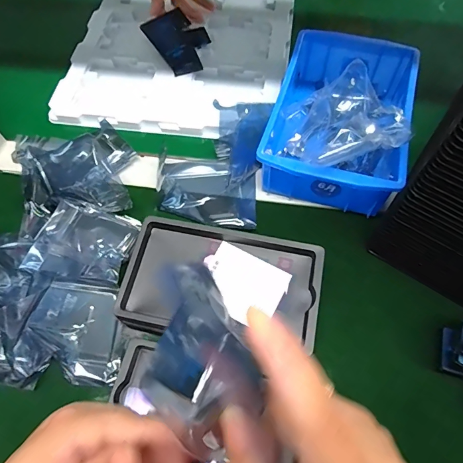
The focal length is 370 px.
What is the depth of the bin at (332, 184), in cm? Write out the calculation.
Edge pixels: (363, 37), (323, 205)
Actual span ~ 18.5 cm
Apparent span = sqrt((363 - 323)**2 + (205 - 37)**2) = 173 px
Depth = focal length * actual span / apparent span = 370 * 18.5 / 173 = 39.6 cm
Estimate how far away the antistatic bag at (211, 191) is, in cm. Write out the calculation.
Edge pixels: (156, 187), (256, 201)
Actual span ~ 10.7 cm
Apparent span = sqrt((256 - 156)**2 + (201 - 187)**2) = 101 px
Depth = focal length * actual span / apparent span = 370 * 10.7 / 101 = 39.2 cm
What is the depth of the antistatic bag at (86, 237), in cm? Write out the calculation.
Edge pixels: (40, 229), (126, 260)
Actual span ~ 8.8 cm
Apparent span = sqrt((126 - 40)**2 + (260 - 229)**2) = 91 px
Depth = focal length * actual span / apparent span = 370 * 8.8 / 91 = 35.8 cm
